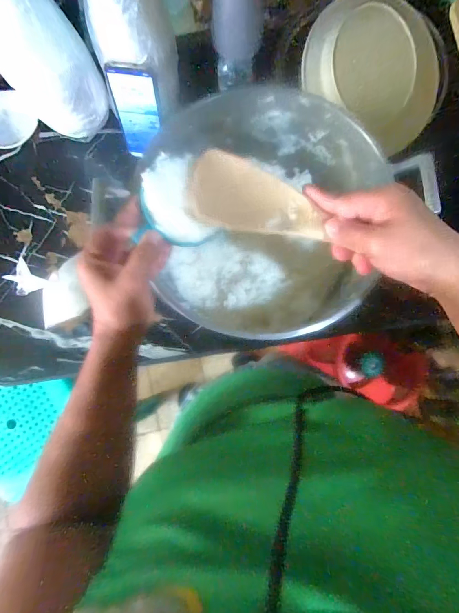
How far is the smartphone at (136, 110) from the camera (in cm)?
50.8
